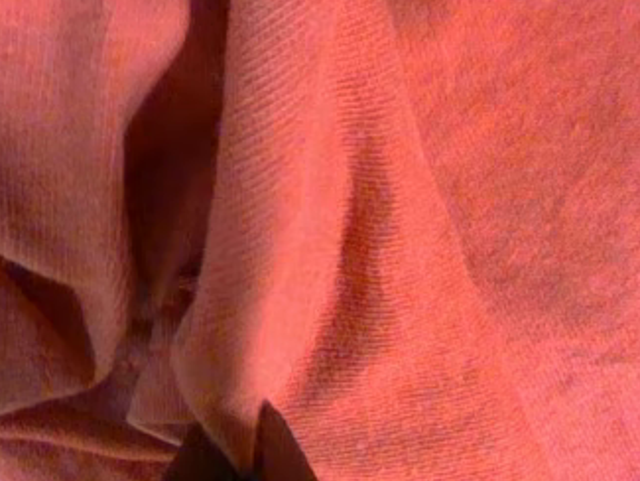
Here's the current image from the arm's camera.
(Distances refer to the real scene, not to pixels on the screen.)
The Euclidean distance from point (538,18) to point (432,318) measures 46mm.
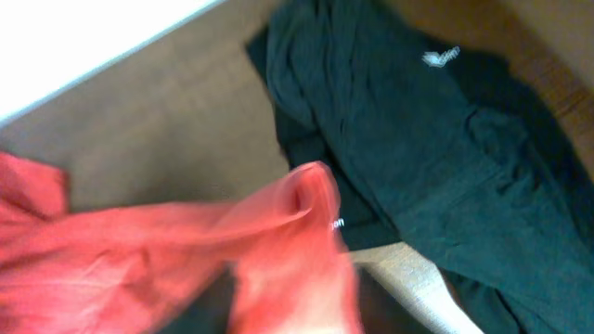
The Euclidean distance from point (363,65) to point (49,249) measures 447mm.
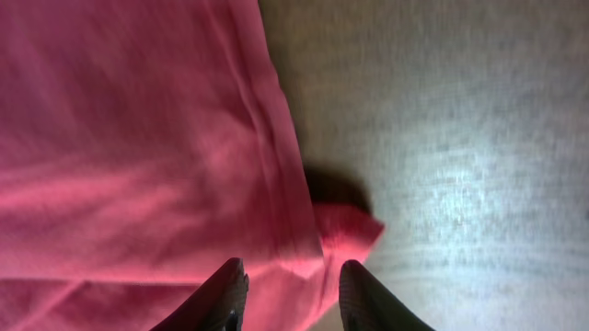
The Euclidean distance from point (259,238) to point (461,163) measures 82mm.
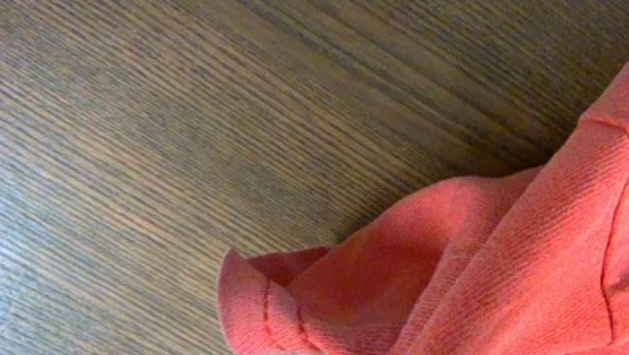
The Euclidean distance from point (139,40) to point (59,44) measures 24mm.
